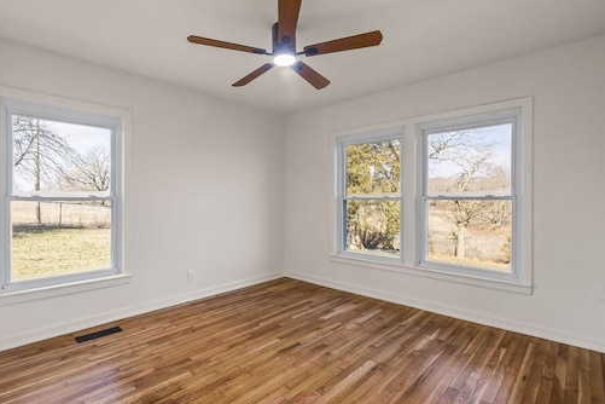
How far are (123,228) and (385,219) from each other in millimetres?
3068

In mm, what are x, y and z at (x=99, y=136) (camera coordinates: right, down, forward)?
(-2073, -670, 3303)

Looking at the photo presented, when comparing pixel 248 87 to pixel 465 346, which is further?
pixel 248 87

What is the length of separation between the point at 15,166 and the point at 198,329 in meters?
2.17

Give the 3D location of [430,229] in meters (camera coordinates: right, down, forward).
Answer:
(1.47, 0.32, 3.94)

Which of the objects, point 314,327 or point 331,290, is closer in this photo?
point 314,327

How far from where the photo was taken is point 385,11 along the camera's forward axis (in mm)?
2466

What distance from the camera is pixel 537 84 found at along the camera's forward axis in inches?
125

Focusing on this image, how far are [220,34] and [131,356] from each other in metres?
2.68

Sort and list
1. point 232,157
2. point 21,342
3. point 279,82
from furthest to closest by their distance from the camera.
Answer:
point 232,157 → point 279,82 → point 21,342

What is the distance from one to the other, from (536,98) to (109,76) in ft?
13.4

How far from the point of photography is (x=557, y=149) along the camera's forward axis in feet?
10.1

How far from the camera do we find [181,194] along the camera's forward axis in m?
3.89

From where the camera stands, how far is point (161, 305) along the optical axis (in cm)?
365

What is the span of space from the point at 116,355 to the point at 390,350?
2.23 metres

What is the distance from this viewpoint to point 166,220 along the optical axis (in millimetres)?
3745

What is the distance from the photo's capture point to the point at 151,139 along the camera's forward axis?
360 centimetres

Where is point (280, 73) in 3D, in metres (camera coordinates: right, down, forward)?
(-0.24, -1.34, 3.50)

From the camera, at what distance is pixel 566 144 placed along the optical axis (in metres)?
3.04

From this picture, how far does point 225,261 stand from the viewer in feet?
14.4

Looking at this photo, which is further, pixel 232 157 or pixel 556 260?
pixel 232 157

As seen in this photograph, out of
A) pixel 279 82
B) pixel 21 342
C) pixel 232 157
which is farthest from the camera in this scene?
pixel 232 157

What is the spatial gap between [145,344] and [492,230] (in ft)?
11.4
